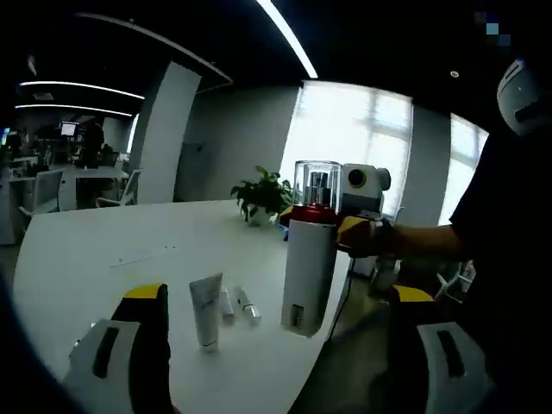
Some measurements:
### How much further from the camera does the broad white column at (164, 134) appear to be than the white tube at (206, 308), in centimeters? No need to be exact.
212

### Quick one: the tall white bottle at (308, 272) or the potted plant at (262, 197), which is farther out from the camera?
potted plant

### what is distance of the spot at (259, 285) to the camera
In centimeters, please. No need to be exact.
54

